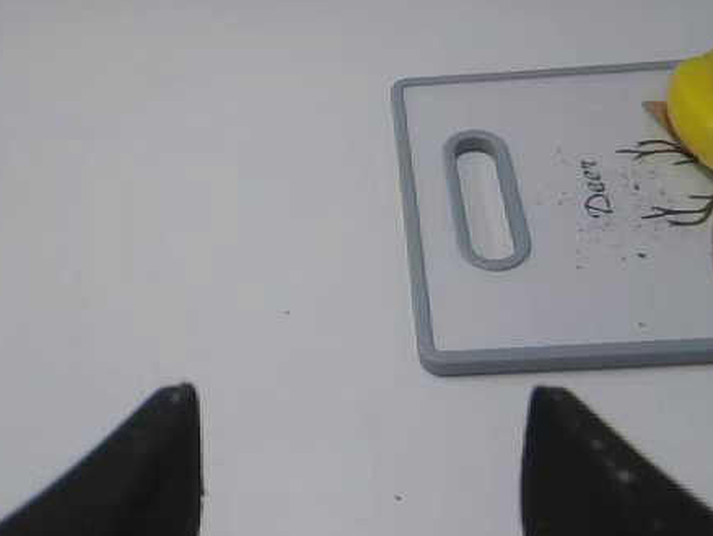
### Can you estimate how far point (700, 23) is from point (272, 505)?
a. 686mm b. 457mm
b. 457mm

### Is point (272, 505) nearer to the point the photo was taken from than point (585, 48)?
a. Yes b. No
a. Yes

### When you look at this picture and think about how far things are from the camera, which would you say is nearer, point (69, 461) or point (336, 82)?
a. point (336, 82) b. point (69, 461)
b. point (69, 461)

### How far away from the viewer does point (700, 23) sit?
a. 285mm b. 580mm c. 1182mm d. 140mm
b. 580mm

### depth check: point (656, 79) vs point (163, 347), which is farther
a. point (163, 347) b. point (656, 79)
b. point (656, 79)

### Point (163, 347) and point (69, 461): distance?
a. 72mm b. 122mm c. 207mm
a. 72mm

